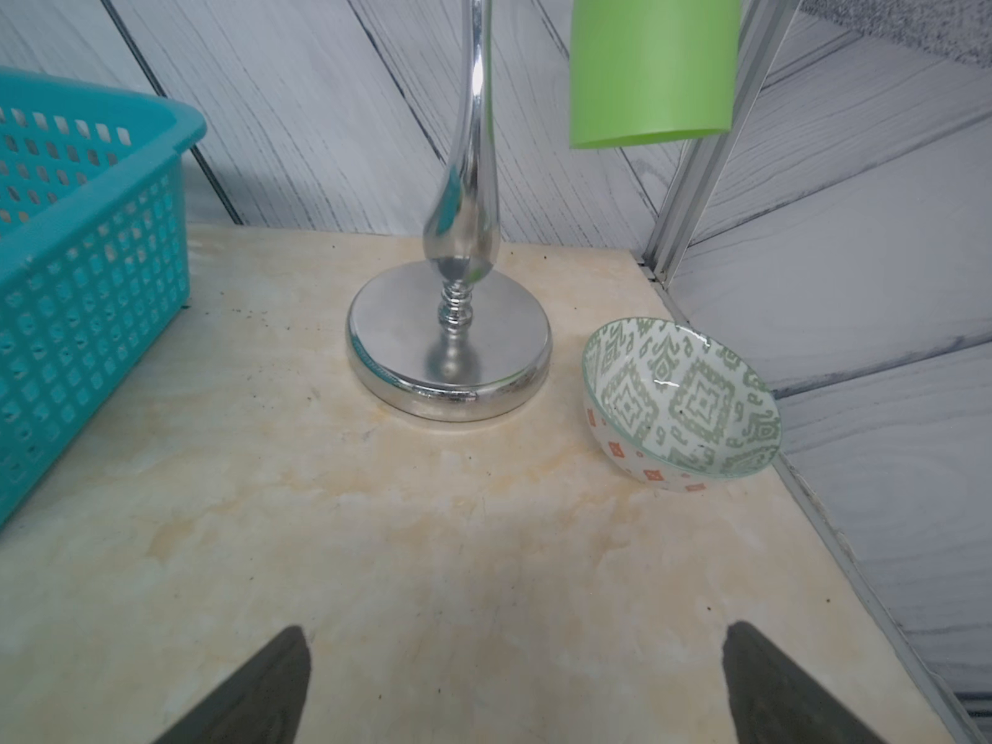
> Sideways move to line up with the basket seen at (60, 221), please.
left: 16.7 cm
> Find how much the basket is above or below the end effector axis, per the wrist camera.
up: 7.3 cm
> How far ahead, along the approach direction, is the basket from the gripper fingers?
about 9.6 cm
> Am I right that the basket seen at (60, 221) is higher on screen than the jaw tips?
yes
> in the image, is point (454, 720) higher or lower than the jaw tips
lower
